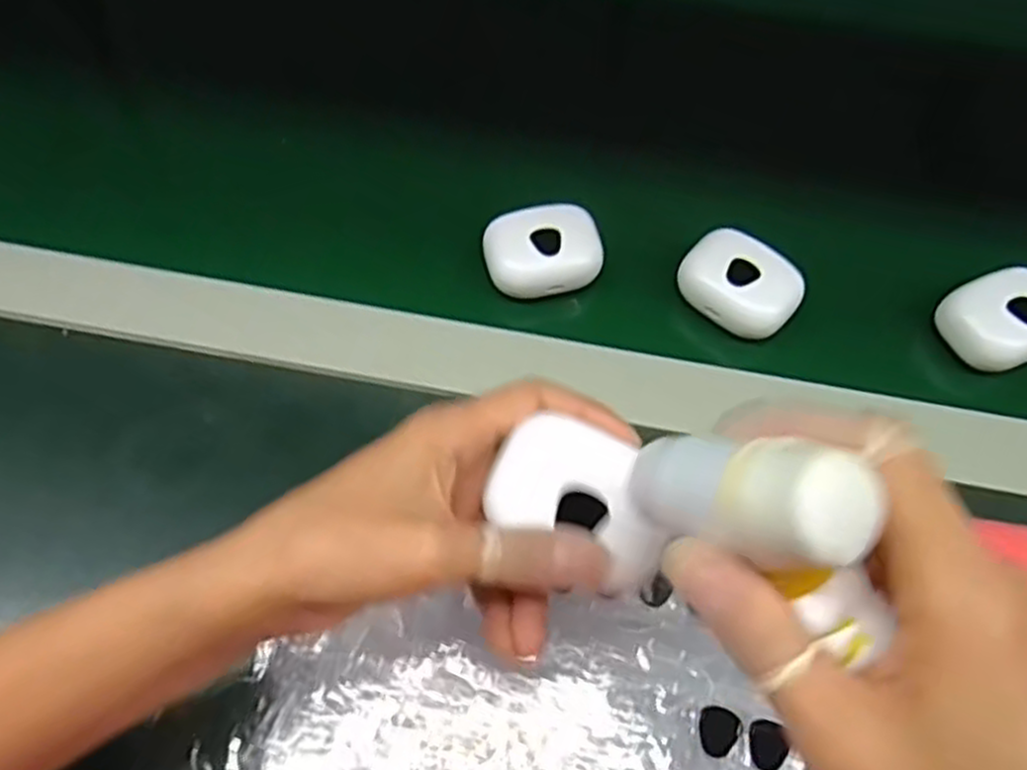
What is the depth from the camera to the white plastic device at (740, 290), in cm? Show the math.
Opposite edges: (690, 248), (789, 319)
True size across the line of sight: about 6.1 cm
Apparent size = sqrt((789 - 690)^2 + (319 - 248)^2) = 122 px
Focal length: about 780 px
Depth = focal length * true size / apparent size = 780 * 6.1 / 122 = 39.0 cm
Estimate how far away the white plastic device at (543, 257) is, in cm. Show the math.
Opposite edges: (482, 251), (604, 251)
True size across the line of sight: about 6.3 cm
Apparent size = 604 - 482 = 122 px
Depth = focal length * true size / apparent size = 780 * 6.3 / 122 = 40.3 cm
